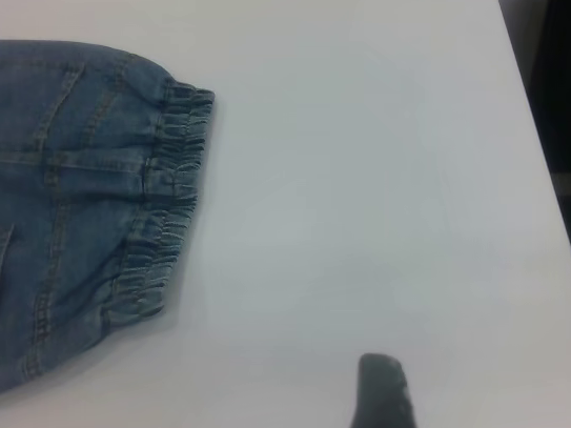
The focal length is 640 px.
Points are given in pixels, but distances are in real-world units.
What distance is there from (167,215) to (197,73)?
0.531ft

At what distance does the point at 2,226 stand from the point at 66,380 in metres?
0.144

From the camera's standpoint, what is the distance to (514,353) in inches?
16.43

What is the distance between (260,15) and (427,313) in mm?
347

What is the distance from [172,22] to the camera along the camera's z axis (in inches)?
24.95

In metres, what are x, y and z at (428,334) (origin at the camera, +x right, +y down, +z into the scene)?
(0.096, 0.082, 0.430)

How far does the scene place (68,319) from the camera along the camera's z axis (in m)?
0.447

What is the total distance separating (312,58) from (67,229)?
0.264 m

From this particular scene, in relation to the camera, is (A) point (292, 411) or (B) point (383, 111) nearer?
(A) point (292, 411)

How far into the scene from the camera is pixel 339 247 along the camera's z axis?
0.474 metres

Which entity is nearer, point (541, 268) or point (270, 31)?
point (541, 268)

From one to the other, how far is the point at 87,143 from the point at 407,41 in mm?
299

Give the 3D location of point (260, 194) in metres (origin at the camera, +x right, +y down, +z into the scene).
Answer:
(-0.020, -0.016, 0.508)

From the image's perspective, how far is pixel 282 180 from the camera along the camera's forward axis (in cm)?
51.4

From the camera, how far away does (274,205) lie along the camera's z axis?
50.1 cm

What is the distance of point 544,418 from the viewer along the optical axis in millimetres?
393

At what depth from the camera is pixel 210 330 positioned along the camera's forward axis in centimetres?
44.5

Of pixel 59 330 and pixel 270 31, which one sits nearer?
pixel 59 330

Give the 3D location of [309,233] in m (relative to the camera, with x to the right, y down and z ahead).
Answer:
(0.018, 0.015, 0.483)

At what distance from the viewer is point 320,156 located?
1.723 ft

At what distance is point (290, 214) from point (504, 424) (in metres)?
0.210
